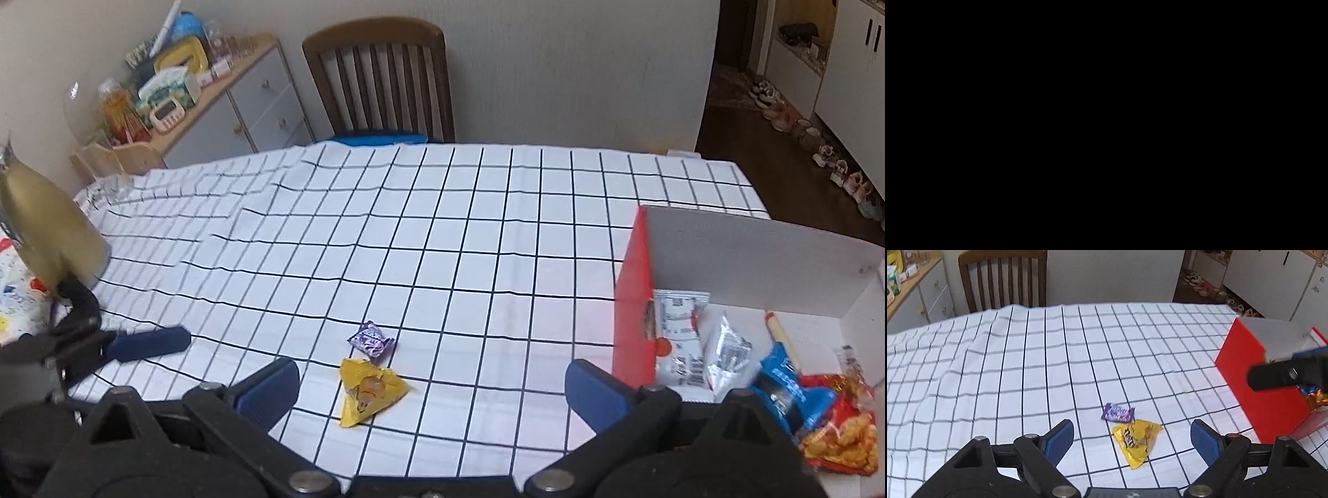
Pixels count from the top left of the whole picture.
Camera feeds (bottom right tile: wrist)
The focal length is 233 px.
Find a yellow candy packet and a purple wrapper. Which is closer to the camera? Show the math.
Yellow candy packet: pixel (1136, 441), depth ≈ 25.2 cm
Purple wrapper: pixel (1118, 412), depth ≈ 30.1 cm
Depths: 25.2 < 30.1
Closer to the camera: yellow candy packet
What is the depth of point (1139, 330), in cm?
45.5
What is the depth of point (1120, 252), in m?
1.051
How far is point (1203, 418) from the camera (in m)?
0.323
